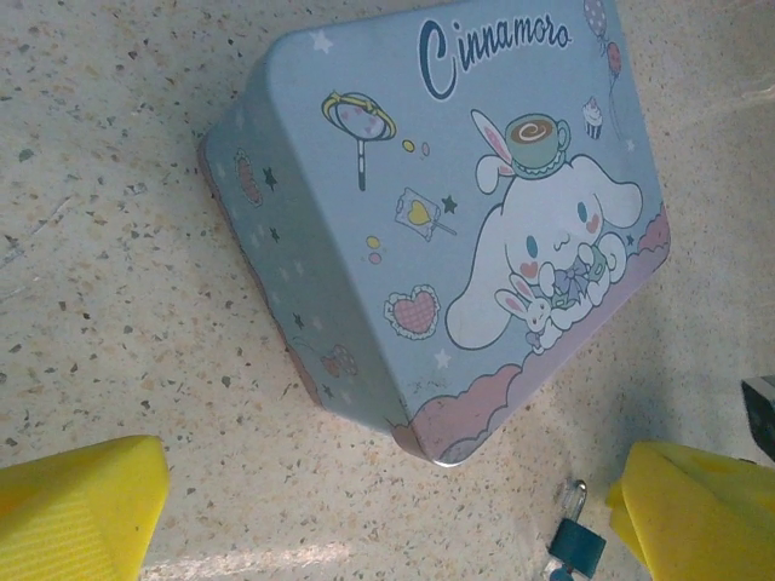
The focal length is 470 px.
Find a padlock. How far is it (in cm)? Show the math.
Location: (577, 545)
Endpoints: (559, 527), (605, 545)
Size in pixels = √((605 − 559)² + (545 − 527)²) = 49 px
Actual size ≈ 2.8 cm
Depth = focal length × actual size / size in pixels = 470 × 2.8 / 49 = 26.9 cm
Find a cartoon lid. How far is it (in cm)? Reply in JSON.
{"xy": [484, 206], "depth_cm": 15.2}
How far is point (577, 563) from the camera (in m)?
0.275
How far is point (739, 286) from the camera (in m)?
0.468
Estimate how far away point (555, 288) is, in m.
0.171
